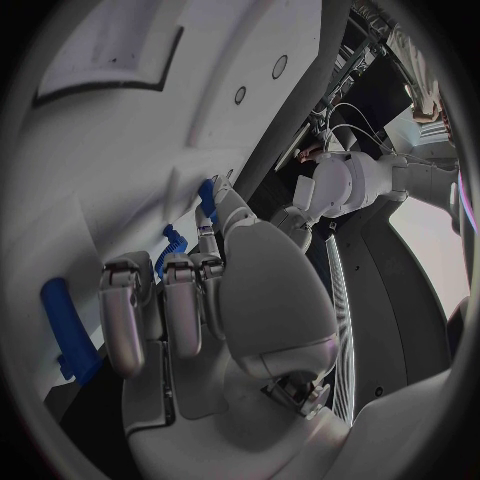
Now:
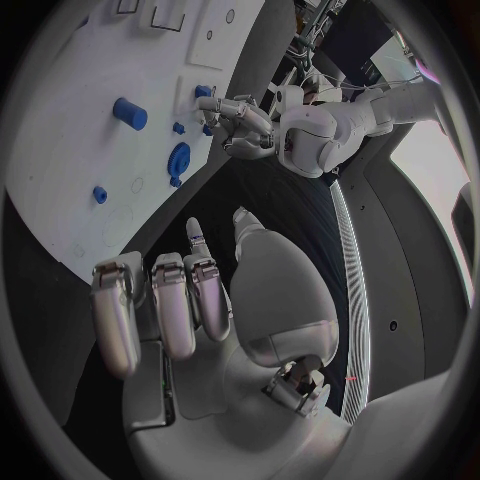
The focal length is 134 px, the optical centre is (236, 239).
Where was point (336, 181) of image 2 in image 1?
[332, 236]
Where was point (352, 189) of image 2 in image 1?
[348, 247]
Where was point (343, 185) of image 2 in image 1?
[339, 241]
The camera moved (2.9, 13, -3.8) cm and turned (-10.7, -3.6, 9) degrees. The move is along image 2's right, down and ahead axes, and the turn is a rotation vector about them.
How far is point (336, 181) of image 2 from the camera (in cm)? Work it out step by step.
Match in image 1: (332, 236)
Lens distortion: too large to triangulate
Depth ~ 228.5 cm
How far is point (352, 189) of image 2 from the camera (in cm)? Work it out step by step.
Match in image 1: (348, 247)
Lens distortion: too large to triangulate
Depth ~ 177.1 cm
